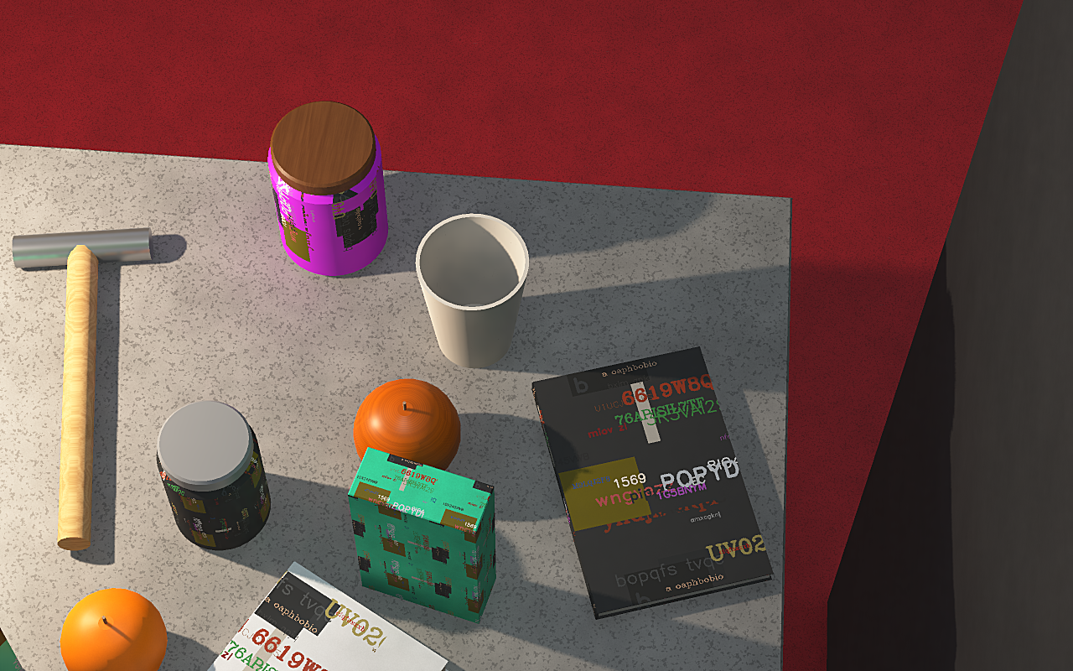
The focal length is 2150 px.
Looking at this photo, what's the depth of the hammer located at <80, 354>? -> 1.69 meters
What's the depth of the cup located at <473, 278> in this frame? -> 1.71 meters
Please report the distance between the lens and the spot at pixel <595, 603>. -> 1.60 meters
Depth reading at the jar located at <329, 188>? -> 1.64 meters
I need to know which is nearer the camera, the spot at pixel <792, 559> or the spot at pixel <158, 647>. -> The spot at pixel <158, 647>
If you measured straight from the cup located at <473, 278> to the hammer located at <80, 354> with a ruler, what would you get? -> 0.32 meters
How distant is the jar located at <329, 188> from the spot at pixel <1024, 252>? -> 0.52 meters
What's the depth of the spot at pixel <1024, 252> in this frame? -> 1.50 meters
